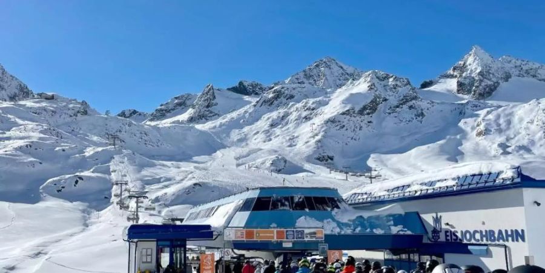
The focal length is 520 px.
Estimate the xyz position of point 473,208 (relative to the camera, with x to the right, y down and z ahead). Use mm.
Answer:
(9417, 3366, 24234)

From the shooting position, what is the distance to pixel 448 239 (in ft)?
85.1

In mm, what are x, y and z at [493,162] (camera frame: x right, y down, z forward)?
(10374, 1238, 24281)

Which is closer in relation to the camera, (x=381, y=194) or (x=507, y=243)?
(x=507, y=243)

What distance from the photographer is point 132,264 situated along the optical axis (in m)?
27.4

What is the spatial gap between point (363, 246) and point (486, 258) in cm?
658

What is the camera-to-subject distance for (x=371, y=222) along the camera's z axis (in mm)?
28250

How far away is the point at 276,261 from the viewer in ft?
114

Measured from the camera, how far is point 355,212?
28.6 meters

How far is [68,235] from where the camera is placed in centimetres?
5906

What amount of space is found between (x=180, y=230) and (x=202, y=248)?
2298cm

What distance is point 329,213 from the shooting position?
2839cm

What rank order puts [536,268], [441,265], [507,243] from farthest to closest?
1. [507,243]
2. [441,265]
3. [536,268]

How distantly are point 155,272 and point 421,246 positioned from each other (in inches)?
553

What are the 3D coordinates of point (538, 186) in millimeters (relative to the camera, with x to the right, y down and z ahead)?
(11010, 2072, 21422)

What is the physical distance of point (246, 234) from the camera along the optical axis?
26.5 m

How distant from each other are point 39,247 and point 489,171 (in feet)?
133

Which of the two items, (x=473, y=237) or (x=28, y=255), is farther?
(x=28, y=255)

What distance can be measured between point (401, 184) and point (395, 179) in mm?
1739

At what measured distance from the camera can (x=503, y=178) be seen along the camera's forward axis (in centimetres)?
2236

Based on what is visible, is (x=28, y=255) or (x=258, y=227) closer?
(x=258, y=227)

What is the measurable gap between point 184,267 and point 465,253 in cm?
1391

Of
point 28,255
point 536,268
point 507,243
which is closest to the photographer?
point 536,268
